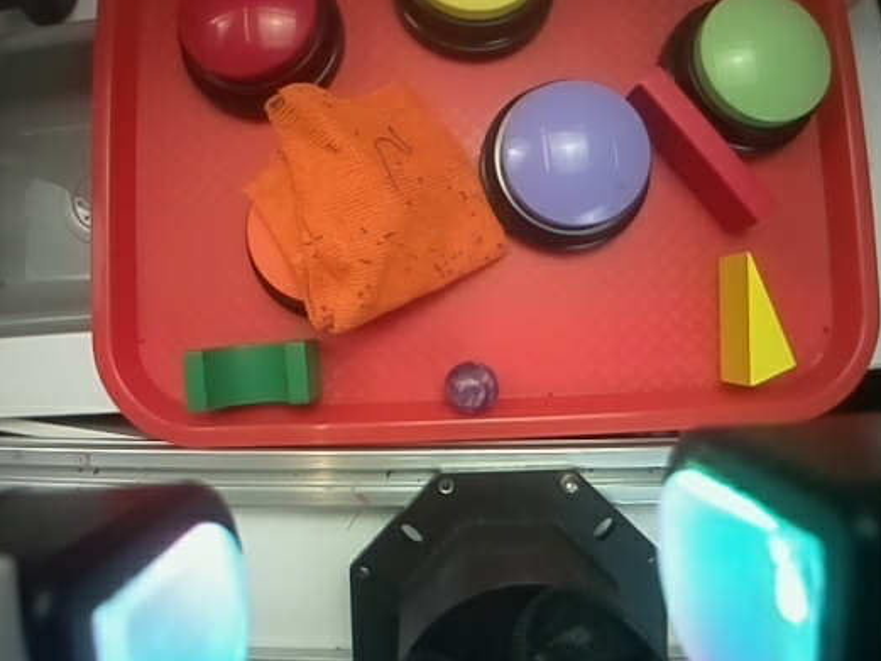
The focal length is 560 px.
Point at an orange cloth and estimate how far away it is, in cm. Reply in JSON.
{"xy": [376, 203], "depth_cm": 24.0}
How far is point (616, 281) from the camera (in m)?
0.293
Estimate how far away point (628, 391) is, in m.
0.292
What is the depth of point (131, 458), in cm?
28.8
